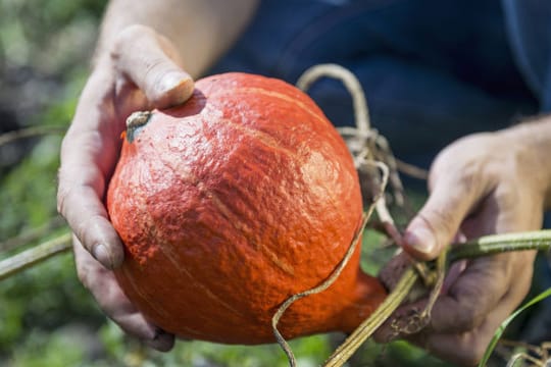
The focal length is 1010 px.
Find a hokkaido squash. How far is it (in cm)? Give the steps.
Pixel: (239, 214)
Edge pixels: (180, 106), (304, 334)
Size in pixels = sqrt((304 - 180)^2 + (334 - 106)^2) = 260 px
Physical size ≈ 15.5 cm
Depth = focal length * physical size / size in pixels = 1010 * 15.5 / 260 = 60.2 cm
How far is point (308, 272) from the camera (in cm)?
60.3
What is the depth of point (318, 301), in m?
0.624
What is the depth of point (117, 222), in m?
0.611
